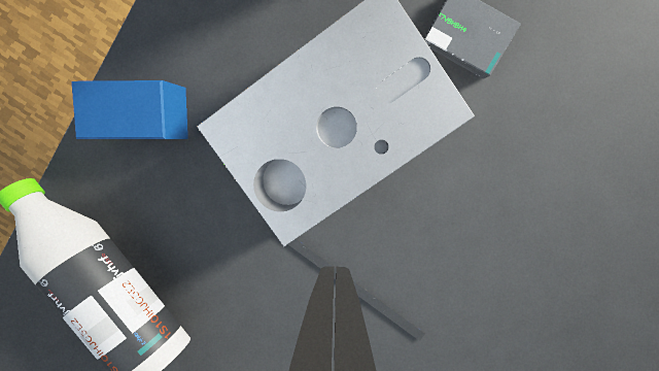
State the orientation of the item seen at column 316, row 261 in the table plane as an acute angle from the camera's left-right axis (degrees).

36 degrees.

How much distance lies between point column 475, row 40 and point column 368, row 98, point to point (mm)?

114 millimetres.

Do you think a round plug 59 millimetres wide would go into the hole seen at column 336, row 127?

No.

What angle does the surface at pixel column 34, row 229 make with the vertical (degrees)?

57 degrees.

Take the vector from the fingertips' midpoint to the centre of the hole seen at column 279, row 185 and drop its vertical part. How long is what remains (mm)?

48 millimetres.

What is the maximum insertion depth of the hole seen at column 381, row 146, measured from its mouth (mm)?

13 millimetres.

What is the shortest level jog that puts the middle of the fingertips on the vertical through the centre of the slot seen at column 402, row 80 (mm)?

97 millimetres.

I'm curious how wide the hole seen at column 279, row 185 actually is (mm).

38 millimetres.

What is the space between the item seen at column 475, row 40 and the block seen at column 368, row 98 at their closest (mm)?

17 millimetres.

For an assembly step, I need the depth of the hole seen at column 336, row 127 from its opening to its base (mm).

12 millimetres.

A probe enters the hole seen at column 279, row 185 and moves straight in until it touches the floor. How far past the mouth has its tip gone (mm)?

29 millimetres.

